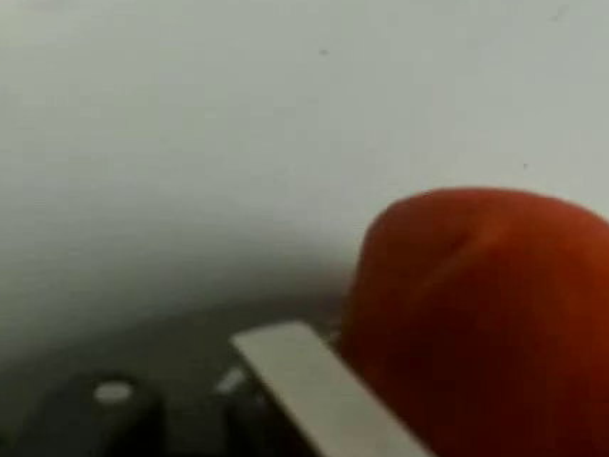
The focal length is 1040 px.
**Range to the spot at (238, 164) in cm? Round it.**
roughly 18 centimetres

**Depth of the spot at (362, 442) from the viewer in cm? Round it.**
roughly 10 centimetres

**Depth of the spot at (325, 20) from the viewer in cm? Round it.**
roughly 18 centimetres

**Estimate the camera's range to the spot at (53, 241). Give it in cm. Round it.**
roughly 17 centimetres

